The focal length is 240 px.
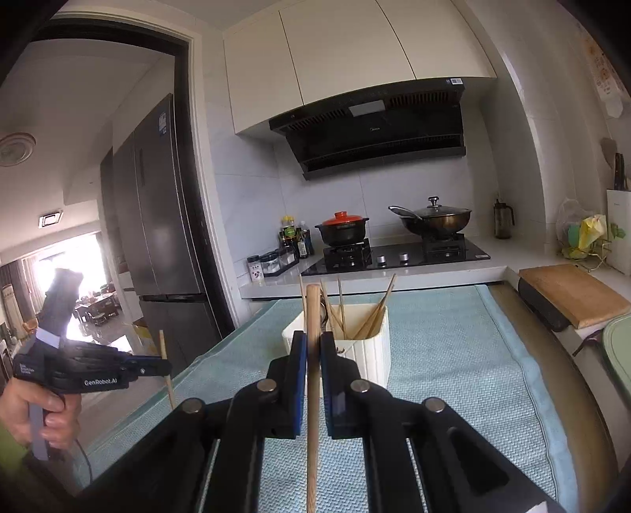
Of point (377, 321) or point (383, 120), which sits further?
point (383, 120)

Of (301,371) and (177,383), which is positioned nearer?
(301,371)

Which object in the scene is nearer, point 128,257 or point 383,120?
point 383,120

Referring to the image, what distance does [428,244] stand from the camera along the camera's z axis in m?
0.90

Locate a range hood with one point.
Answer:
(375, 130)

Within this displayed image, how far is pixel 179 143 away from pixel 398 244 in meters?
1.19

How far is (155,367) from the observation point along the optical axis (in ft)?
0.66

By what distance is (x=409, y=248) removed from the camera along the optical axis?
108.3cm

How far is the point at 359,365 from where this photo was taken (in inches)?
13.05

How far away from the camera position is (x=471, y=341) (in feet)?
1.38

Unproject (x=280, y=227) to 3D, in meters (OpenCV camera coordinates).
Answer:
(-0.179, -0.263, 1.387)

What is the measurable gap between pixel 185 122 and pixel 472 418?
4.238ft

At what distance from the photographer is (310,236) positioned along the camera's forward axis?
1.45 meters

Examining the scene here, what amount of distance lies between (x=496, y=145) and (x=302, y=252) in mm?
1241

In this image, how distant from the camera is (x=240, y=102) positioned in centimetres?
96.3

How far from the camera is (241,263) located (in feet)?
3.42

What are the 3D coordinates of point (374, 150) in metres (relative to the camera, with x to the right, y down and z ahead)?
(0.314, -0.616, 1.075)

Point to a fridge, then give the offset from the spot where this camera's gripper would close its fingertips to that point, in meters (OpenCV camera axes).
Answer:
[158, 221], offset (-0.799, -0.304, 0.927)

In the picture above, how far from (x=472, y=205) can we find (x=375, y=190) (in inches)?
21.58
